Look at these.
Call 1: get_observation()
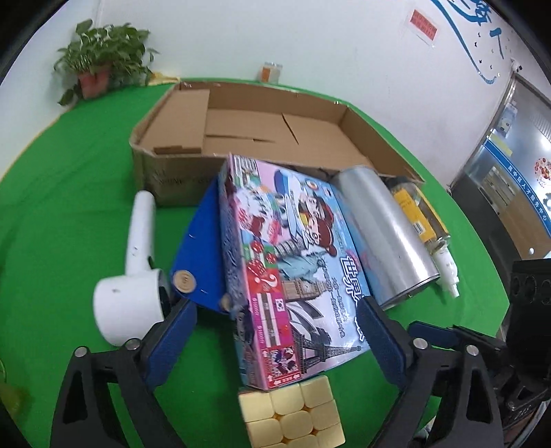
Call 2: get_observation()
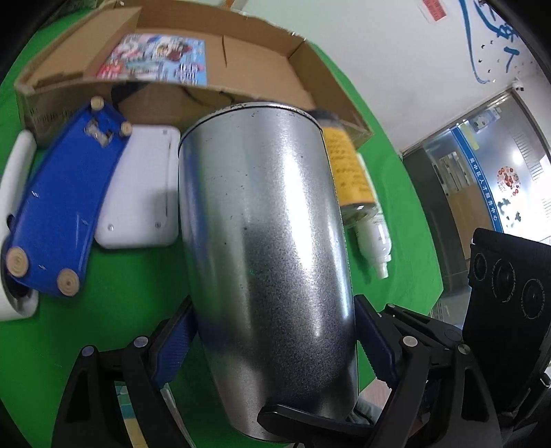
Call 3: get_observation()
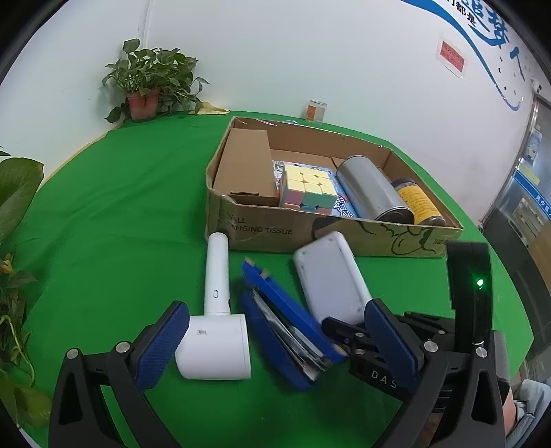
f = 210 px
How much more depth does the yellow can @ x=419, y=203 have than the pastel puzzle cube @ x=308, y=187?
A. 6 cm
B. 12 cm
A.
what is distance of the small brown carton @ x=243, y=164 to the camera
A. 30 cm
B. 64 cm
A.
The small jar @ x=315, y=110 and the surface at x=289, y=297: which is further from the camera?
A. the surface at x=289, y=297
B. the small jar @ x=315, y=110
B.
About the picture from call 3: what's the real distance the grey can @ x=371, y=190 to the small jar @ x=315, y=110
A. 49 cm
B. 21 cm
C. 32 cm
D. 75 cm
D.
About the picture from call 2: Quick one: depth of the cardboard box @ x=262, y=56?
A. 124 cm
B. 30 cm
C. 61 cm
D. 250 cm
B.
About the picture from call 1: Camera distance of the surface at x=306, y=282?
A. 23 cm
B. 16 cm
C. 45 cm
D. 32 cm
B.
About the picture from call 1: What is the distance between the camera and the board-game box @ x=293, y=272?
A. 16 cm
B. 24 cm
A.
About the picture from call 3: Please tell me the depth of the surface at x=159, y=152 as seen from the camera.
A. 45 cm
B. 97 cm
A.
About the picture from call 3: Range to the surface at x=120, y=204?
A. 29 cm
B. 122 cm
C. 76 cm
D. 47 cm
A.
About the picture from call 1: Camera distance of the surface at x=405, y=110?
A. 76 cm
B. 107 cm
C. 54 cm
B.
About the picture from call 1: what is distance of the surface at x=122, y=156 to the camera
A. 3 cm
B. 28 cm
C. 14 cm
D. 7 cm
B.
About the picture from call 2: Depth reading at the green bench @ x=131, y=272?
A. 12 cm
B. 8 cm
A.
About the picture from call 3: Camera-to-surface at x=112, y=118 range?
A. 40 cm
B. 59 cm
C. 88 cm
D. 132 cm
B.
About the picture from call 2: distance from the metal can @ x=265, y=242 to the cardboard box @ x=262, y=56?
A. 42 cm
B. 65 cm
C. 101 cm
A.
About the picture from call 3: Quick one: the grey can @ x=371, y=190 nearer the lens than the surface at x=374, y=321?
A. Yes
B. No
B.
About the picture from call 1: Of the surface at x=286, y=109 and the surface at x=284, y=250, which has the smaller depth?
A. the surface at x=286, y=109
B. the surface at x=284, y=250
B.
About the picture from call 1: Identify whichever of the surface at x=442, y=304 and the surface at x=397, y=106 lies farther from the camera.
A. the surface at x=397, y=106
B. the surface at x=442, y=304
A.
